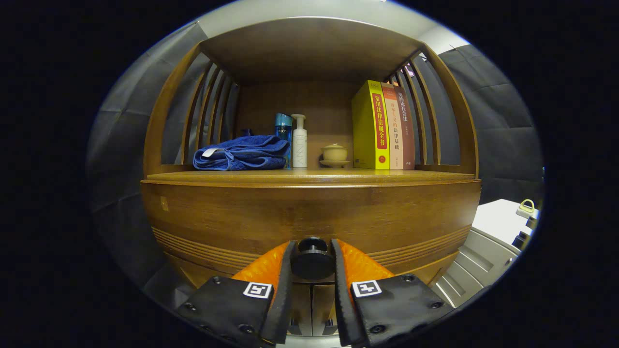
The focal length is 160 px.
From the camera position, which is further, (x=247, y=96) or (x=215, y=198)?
(x=247, y=96)

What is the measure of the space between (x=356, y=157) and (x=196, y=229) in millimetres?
464

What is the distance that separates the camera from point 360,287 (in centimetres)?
6.3

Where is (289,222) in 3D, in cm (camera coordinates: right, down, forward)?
(-2.4, 4.8, 15.3)

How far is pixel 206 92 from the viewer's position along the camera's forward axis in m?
0.276

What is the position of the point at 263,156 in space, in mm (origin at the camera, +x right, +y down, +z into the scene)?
(-87, -49, 265)

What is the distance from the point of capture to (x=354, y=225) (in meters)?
0.155

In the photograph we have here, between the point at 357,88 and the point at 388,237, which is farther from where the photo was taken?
the point at 357,88

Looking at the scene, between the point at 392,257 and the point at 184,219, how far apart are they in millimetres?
274

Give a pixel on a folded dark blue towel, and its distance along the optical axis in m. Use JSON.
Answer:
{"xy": [242, 152], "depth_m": 0.242}

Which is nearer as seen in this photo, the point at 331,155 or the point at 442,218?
the point at 442,218

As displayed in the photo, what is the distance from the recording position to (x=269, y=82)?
0.474 meters

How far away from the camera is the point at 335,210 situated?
0.502 feet

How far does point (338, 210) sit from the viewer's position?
0.503 ft

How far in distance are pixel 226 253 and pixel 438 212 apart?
0.281 m

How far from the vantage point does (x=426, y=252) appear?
162 mm

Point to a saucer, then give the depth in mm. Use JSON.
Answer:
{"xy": [334, 162], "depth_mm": 439}

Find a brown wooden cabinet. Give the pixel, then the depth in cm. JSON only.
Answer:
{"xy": [310, 212], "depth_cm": 15.2}

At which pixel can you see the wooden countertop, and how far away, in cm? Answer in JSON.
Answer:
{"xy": [310, 175], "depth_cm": 15.8}

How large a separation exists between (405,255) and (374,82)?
17.86 inches

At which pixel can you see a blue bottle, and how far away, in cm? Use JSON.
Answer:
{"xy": [282, 127], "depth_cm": 42.7}

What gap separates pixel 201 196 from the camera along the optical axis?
0.147 meters

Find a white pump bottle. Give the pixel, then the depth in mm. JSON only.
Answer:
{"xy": [299, 142], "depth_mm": 461}
